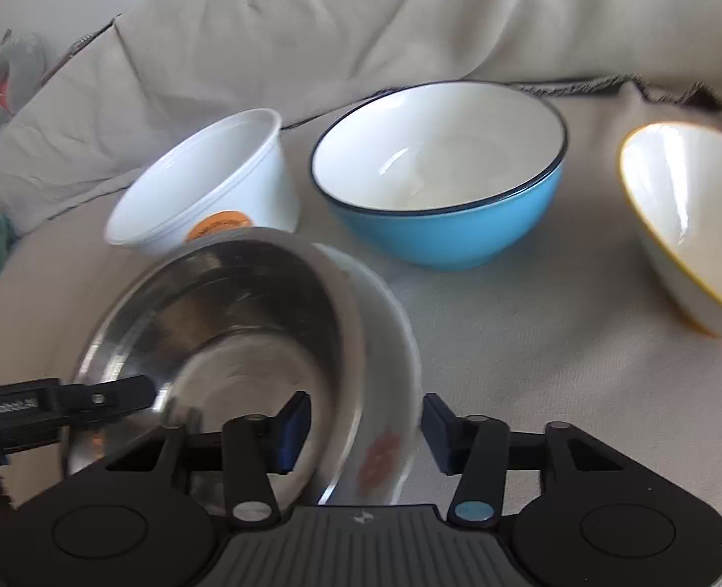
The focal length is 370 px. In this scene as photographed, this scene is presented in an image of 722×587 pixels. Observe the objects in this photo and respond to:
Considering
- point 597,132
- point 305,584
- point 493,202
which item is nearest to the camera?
point 305,584

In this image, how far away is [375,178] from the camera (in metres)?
0.247

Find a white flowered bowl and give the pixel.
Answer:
(385, 375)

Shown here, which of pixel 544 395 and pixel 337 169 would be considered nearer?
pixel 544 395

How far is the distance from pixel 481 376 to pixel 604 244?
0.423 ft

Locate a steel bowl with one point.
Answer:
(218,320)

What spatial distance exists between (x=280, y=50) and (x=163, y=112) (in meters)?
0.227

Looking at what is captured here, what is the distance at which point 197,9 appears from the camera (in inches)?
14.22

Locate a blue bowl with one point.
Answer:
(440, 173)

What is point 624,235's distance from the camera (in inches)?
8.35

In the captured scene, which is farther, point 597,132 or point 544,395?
point 597,132

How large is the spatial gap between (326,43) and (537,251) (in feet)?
1.163

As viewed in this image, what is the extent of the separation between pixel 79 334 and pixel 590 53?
2.199 feet

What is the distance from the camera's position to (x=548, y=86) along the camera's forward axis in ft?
1.181

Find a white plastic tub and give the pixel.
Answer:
(208,183)

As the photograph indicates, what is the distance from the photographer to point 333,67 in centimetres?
40.5

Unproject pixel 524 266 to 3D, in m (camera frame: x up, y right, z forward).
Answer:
(0.018, 0.102, 0.220)

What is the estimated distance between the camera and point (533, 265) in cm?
21.9

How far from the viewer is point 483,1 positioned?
309 mm

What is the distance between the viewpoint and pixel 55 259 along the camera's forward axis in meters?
0.493

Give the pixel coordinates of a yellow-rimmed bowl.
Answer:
(698, 214)

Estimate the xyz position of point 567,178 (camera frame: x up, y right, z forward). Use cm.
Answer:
(9.3, 16.4, 26.0)
